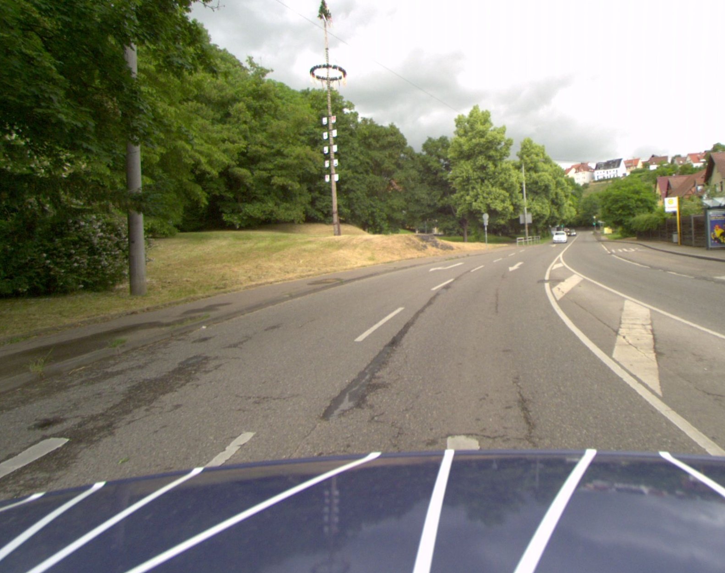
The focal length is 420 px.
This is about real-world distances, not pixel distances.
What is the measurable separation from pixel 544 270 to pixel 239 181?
108 feet

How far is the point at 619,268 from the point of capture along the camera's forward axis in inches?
630

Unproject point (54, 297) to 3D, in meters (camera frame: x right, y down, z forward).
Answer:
(-7.08, 0.15, 11.89)

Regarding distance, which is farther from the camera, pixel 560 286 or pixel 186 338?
pixel 560 286

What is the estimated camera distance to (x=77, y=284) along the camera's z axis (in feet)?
39.3

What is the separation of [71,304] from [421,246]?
20.6 meters

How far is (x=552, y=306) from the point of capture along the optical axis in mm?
8816

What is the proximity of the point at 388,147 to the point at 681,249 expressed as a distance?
50.0m

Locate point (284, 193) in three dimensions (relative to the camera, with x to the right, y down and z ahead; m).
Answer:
(-7.13, -9.26, 43.02)

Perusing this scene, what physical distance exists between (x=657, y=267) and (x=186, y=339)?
17.1 meters

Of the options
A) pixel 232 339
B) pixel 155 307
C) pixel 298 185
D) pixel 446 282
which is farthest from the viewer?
pixel 298 185

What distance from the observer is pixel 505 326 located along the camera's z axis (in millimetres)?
7412

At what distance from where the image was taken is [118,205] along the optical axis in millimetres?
8970

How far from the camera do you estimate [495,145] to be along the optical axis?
40769 millimetres

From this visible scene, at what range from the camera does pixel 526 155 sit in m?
55.3

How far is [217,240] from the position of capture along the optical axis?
2965cm

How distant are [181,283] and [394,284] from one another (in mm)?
6378

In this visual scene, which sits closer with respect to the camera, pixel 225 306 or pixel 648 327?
pixel 648 327

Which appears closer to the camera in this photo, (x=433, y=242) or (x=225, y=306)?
(x=225, y=306)

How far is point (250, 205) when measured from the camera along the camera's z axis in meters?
39.2

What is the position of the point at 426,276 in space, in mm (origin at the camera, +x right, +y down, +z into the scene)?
(2694, -401, 16748)

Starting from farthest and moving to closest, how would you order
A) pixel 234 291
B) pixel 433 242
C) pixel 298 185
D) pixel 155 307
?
pixel 298 185, pixel 433 242, pixel 234 291, pixel 155 307

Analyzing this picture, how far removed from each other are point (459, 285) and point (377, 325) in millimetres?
6054
